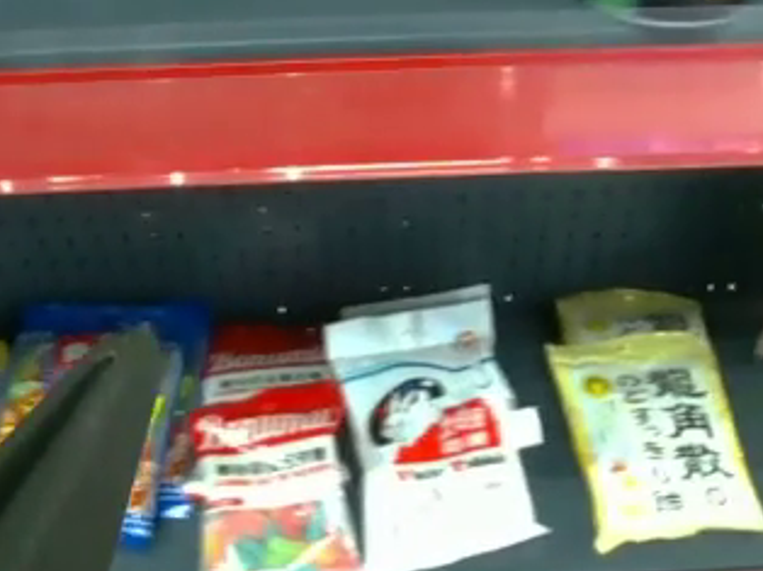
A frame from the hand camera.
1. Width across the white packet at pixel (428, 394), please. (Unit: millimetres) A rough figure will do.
I'd put it at 125 mm.
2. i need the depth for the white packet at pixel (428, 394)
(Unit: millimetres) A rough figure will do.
643 mm, roughly.
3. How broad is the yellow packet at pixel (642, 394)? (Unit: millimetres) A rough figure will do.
Close to 133 mm.
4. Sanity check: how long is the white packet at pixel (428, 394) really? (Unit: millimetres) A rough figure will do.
It comes to about 212 mm.
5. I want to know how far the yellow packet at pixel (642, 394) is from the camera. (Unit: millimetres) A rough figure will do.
Approximately 663 mm.
